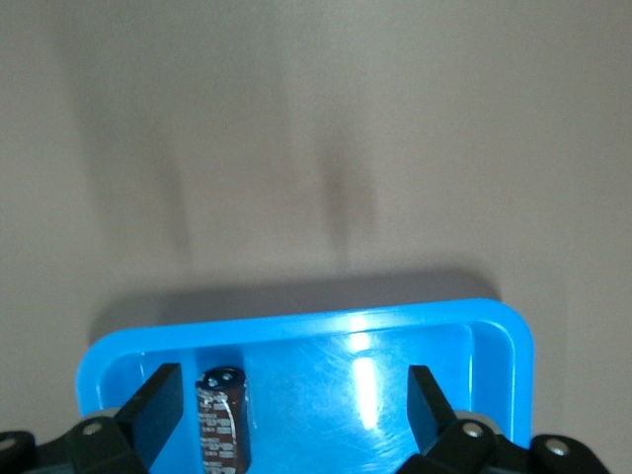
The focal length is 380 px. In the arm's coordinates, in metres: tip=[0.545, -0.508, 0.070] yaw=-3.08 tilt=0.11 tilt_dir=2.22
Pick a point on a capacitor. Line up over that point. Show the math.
Capacitor: at (221, 420)
Spot straight below the gripper: (294, 338)
Error right in the image ≈ -0.044 m
Error up in the image ≈ -0.049 m
Image right, in the arm's axes = (cos(yaw), sin(yaw)) = (cos(-3.08), sin(-3.08)) = (-0.998, -0.062)
Image up, in the arm's axes = (-sin(yaw), cos(yaw)) = (0.062, -0.998)
Move = error right × image right + error up × image up = -0.044 × (-0.998, -0.062) + (-0.049) × (0.062, -0.998) = (0.041, 0.052) m
New position = tip + move = (0.545, -0.508) + (0.041, 0.052) = (0.586, -0.456) m
Length of the move = √(0.041² + 0.052²) = 0.066 m
Lined up to begin with (within 0.02 m)? 0.066 ≥ 0.02, so no
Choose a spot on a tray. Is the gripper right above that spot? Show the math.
Tray: at (327, 327)
Spot straight below the gripper: (294, 338)
Error right in the image ≈ 0.018 m
Error up in the image ≈ 0.006 m
Image right, in the arm's axes = (cos(yaw), sin(yaw)) = (cos(-3.08), sin(-3.08)) = (-0.998, -0.062)
Image up, in the arm's axes = (-sin(yaw), cos(yaw)) = (0.062, -0.998)
Move = error right × image right + error up × image up = 0.018 × (-0.998, -0.062) + 0.006 × (0.062, -0.998) = (-0.018, -0.007) m
New position = tip + move = (0.545, -0.508) + (-0.018, -0.007) = (0.527, -0.515) m
Length of the move = √((-0.018)² + (-0.007)²) = 0.019 m
Lined up (within 0.02 m)? 0.019 < 0.02, so yes
